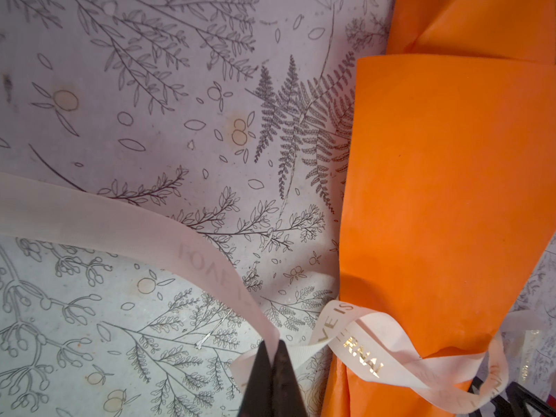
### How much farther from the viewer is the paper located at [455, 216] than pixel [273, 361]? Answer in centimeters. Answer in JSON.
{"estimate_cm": 9.2}

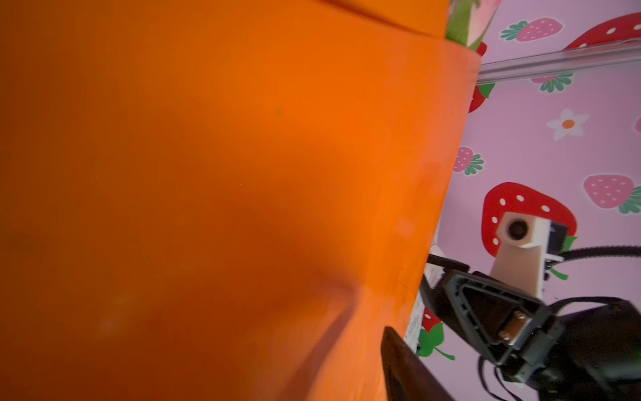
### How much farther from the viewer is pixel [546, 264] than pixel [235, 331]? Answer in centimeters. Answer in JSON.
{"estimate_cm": 13.7}

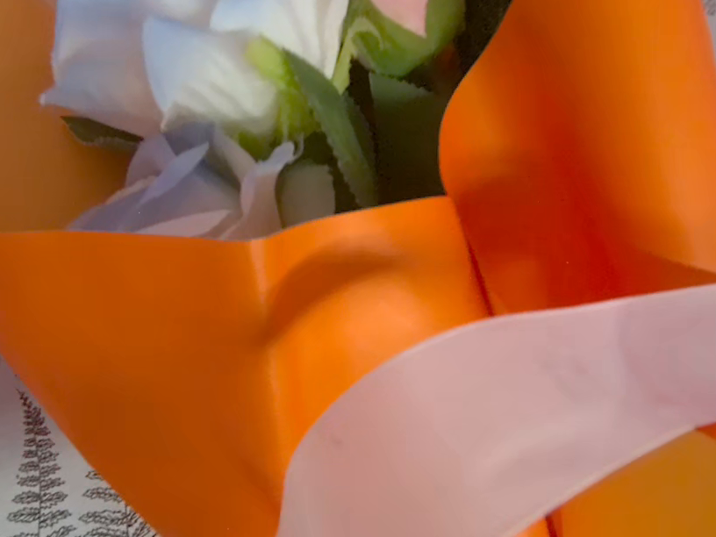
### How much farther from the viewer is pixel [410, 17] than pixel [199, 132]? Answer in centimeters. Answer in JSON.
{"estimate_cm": 3.9}

